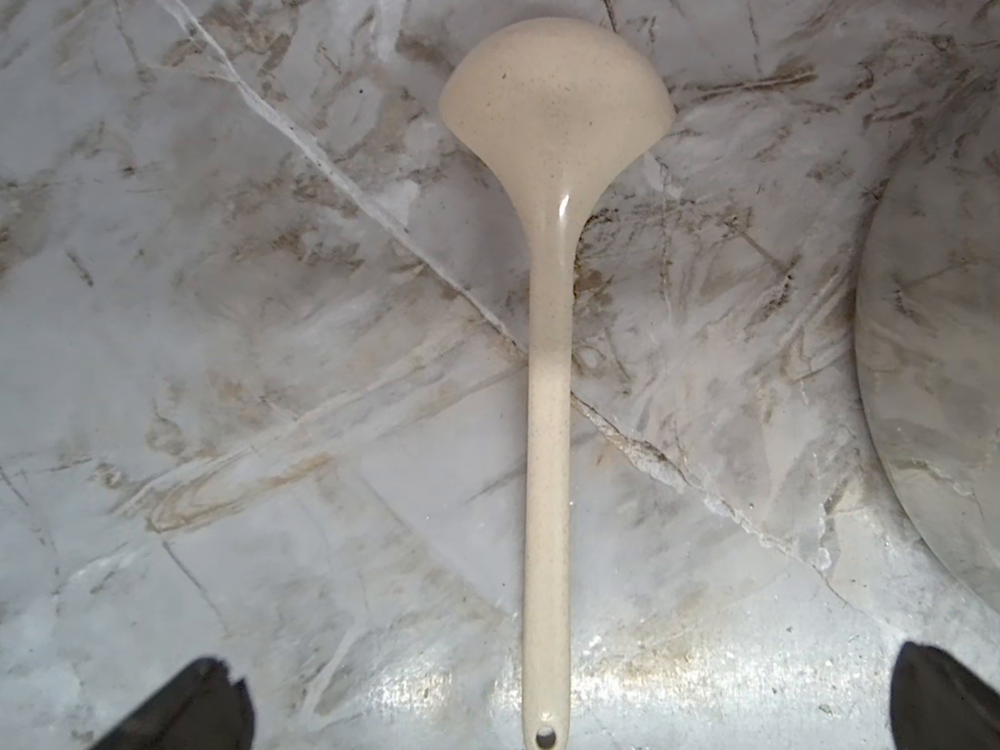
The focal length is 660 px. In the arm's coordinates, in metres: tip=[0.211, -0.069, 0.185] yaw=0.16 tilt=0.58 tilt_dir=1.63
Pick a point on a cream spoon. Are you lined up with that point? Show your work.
Cream spoon: at (550, 310)
Where the gripper would land: (545, 502)
Gap right in the image ≈ 0.001 m
Gap up in the image ≈ 0.066 m
Image right, in the arm's axes = (cos(yaw), sin(yaw)) = (cos(0.16), sin(0.16)) = (0.987, 0.159)
Image up, in the arm's axes = (-sin(yaw), cos(yaw)) = (-0.159, 0.987)
Move = gap right × image right + gap up × image up = 0.001 × (0.987, 0.159) + 0.066 × (-0.159, 0.987) = (-0.010, 0.065) m
Goal = tip + move = (0.211, -0.069) + (-0.010, 0.065) = (0.201, -0.004) m
Distance to move = √((-0.010)² + 0.065²) = 0.066 m
Lined up (within 0.02 m)? 0.066 ≥ 0.02, so no
